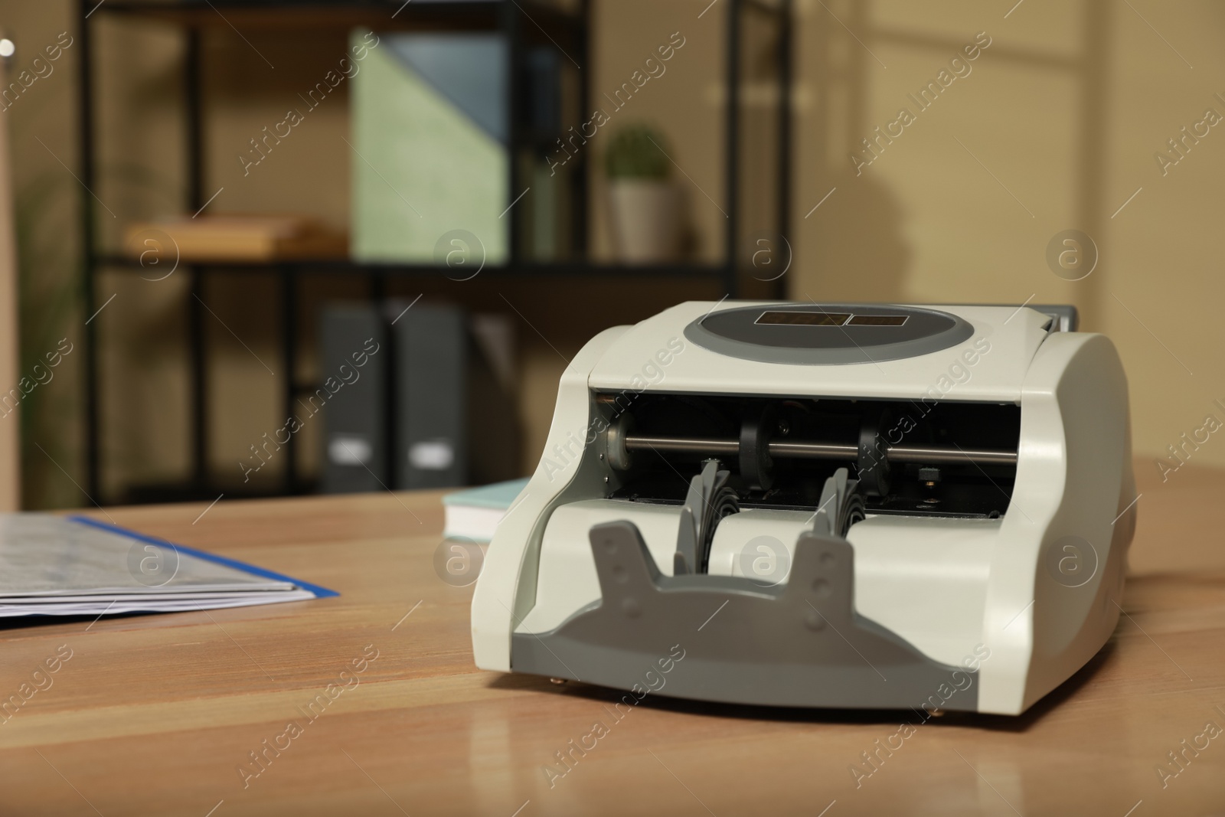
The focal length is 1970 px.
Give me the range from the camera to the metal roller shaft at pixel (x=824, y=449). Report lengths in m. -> ~1.043 metres
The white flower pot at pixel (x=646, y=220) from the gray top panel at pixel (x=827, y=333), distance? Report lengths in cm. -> ~109.0 centimetres
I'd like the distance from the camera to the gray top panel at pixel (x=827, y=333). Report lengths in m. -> ~1.053 metres
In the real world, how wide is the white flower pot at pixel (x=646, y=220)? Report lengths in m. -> ~0.093 metres
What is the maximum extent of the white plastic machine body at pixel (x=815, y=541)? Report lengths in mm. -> ~330 millimetres
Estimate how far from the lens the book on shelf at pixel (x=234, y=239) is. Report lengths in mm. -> ~2168 millimetres
